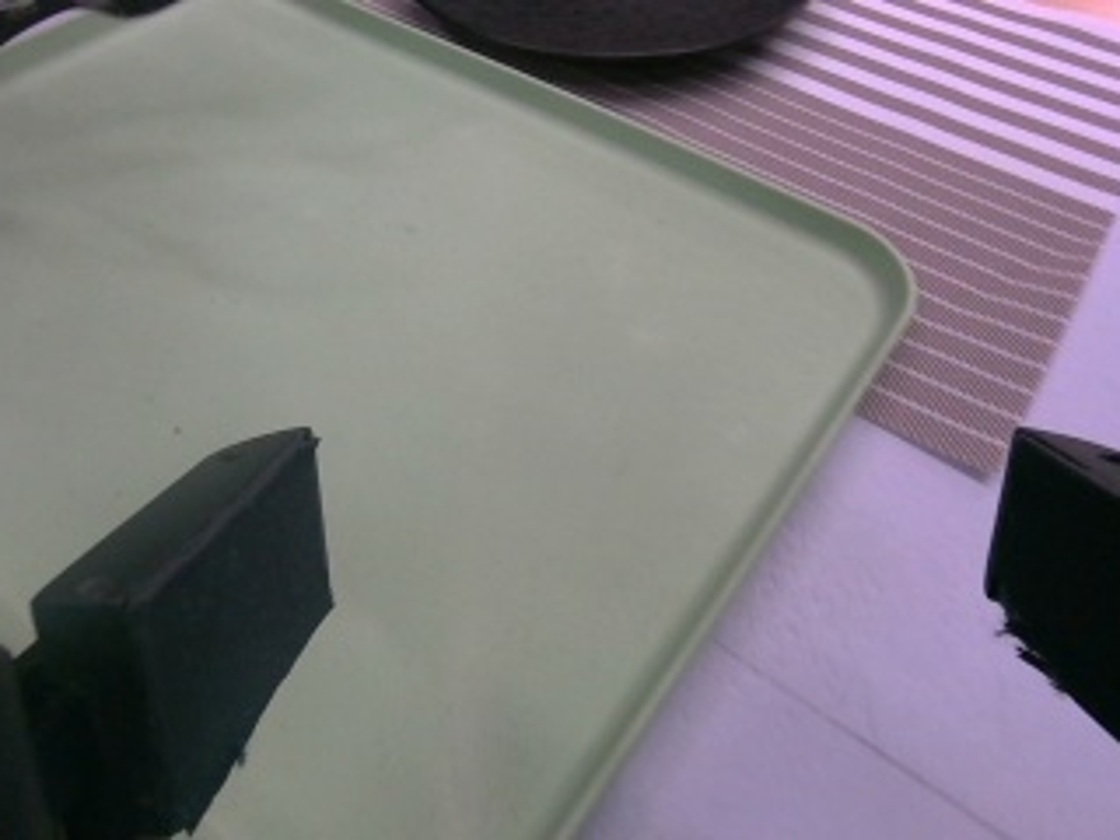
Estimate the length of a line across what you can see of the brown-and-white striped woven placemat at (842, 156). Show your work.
True size ≈ 20.0 cm
Edge pixels: (649, 67), (1090, 271)
Size in the image = sqrt((1090 - 649)^2 + (271 - 67)^2) = 486 px
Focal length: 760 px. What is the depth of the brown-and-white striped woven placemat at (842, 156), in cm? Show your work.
Distance from the camera = focal length * true size / size in the image = 760 * 20.0 / 486 = 31.3 cm
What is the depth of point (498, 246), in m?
0.28
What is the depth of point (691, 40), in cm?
32.8
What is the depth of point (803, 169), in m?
0.30
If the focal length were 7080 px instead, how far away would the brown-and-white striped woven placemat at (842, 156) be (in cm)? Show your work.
Distance from the camera = focal length * true size / size in the image = 7080 * 20.0 / 486 = 291.4 cm
